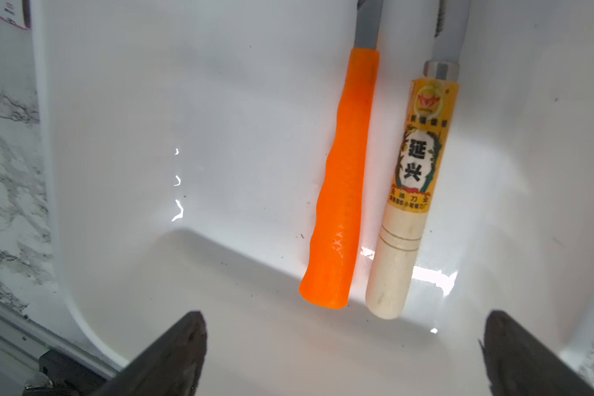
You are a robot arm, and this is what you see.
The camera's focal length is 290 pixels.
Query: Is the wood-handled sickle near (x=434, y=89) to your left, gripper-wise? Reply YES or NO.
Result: NO
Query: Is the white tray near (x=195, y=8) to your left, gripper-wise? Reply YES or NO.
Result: YES
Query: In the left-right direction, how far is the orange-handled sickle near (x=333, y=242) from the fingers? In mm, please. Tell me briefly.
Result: Close to 3mm left.
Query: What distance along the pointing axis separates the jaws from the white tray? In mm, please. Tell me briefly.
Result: Close to 134mm.
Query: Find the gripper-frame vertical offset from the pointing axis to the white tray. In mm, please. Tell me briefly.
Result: Moving 88mm up aligns it.
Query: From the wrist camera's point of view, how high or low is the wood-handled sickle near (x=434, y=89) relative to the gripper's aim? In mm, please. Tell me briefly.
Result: I'd say 56mm up.
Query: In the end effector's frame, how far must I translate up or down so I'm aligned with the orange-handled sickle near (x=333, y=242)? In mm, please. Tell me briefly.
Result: It's 28mm down in the gripper's frame.
